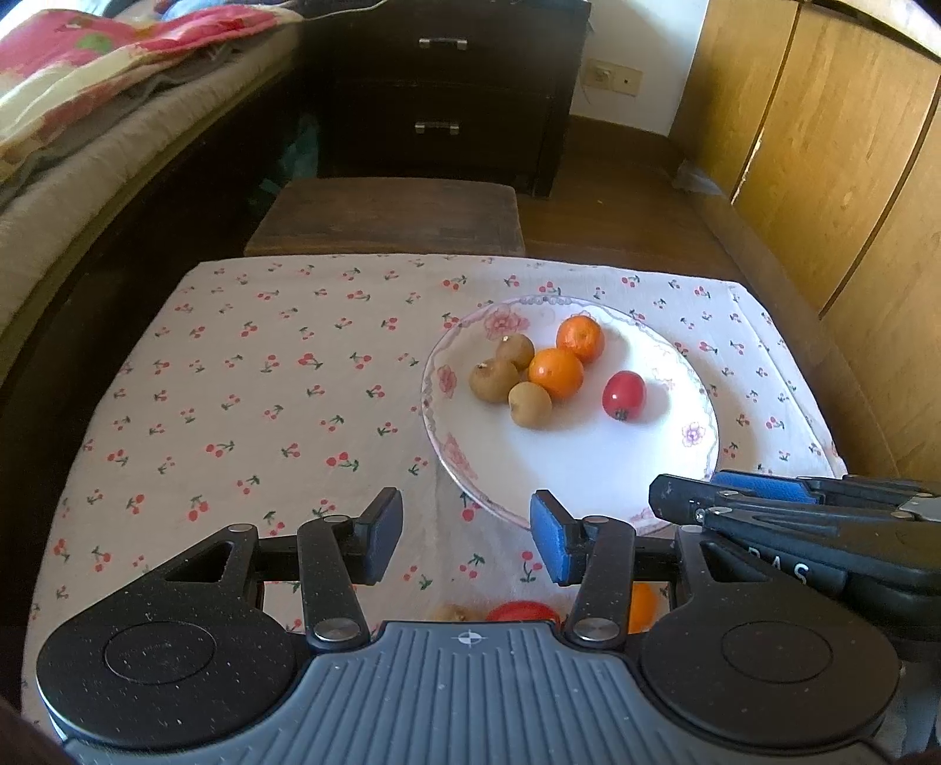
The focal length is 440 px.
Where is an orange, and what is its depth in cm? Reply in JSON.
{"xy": [557, 370], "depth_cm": 26.7}
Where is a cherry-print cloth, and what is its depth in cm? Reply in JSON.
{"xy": [266, 399], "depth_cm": 27.3}
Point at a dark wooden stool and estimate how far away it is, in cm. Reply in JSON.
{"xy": [318, 216], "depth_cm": 41.6}
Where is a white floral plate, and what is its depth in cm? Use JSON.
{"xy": [599, 463], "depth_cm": 25.9}
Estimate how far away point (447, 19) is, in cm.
61.1
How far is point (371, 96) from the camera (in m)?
0.74
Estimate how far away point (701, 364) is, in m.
0.33
